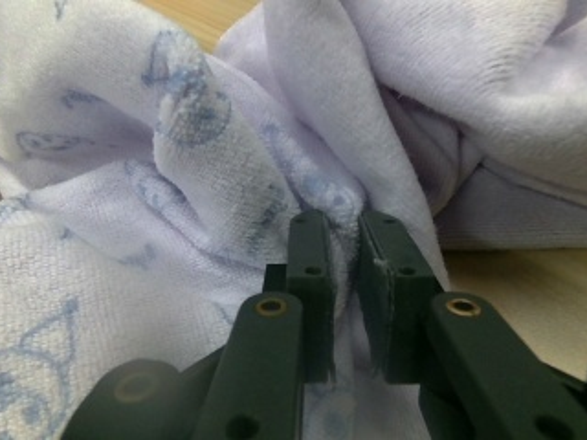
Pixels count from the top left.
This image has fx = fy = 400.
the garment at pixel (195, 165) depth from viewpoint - 9.5 centimeters.
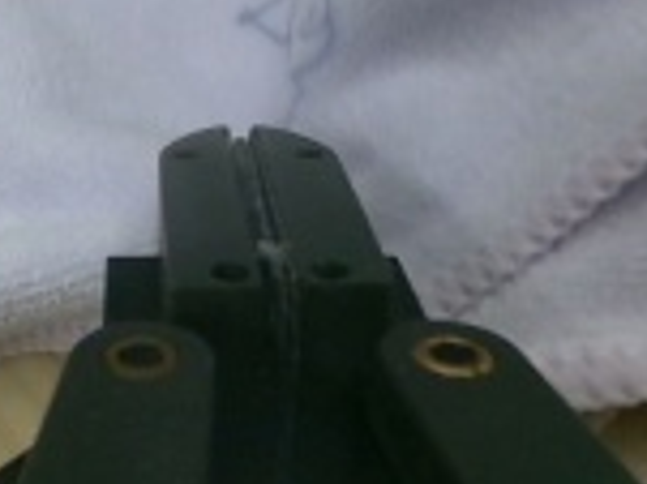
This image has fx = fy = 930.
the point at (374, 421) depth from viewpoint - 7.5 centimeters.
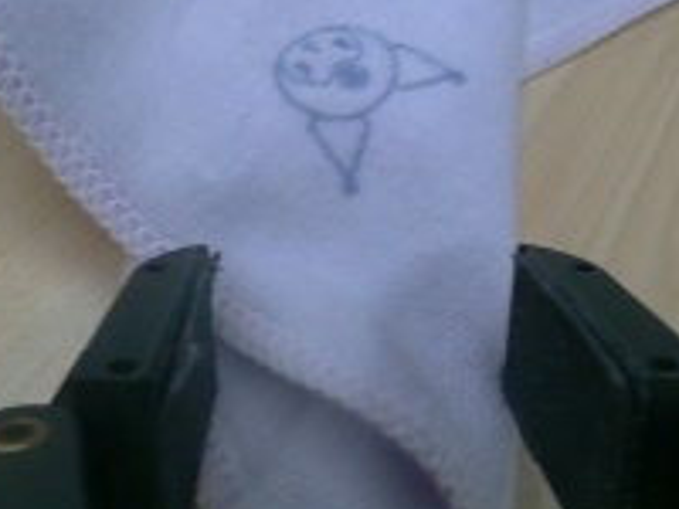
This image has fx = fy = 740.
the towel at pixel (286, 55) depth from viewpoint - 12.6 centimeters.
